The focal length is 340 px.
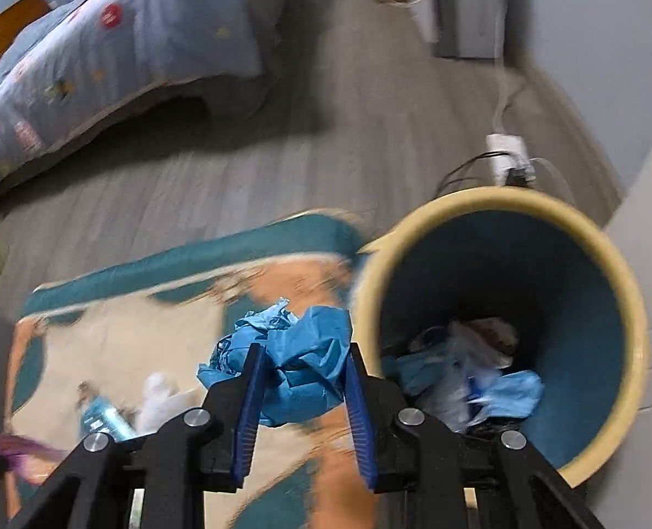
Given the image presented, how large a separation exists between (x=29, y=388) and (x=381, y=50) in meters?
1.239

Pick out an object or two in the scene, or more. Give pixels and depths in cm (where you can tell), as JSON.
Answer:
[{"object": "bin", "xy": [576, 277], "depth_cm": 26.3}, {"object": "crumpled blue paper ball", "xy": [294, 358], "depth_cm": 10.7}, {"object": "power strip", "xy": [508, 153]}, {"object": "wrapper", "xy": [17, 446]}]

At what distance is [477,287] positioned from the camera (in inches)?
14.88

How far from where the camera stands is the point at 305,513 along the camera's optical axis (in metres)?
0.197

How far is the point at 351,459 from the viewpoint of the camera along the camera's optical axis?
215 millimetres

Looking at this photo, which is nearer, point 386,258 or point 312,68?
point 386,258

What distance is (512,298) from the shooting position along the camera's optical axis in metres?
0.371

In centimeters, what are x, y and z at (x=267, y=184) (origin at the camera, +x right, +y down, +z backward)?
(-12.5, -17.5, -71.2)

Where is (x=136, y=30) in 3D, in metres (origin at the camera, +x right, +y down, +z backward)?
(-0.447, -0.581, -0.573)

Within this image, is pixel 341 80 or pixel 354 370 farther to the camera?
pixel 341 80

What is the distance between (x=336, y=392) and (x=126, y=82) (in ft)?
3.108

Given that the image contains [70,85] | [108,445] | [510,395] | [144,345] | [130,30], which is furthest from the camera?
[70,85]

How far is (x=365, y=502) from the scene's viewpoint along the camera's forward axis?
0.652ft

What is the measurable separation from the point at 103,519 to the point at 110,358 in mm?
335

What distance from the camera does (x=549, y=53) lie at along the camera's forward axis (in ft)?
1.944

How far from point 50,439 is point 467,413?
0.520 meters

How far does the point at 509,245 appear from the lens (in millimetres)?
304

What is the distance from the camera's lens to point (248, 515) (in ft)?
0.669
